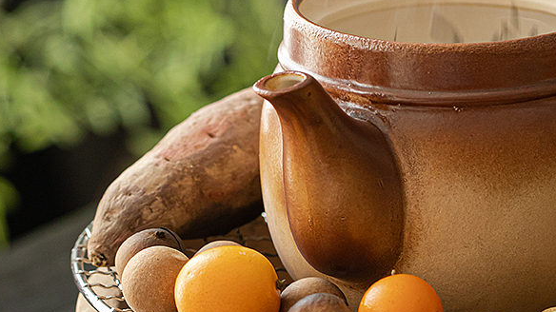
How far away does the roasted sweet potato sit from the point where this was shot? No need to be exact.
687 mm
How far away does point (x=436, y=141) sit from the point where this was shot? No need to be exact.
616 mm
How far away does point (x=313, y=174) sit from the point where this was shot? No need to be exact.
609 mm
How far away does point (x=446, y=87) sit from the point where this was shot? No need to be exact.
614 mm
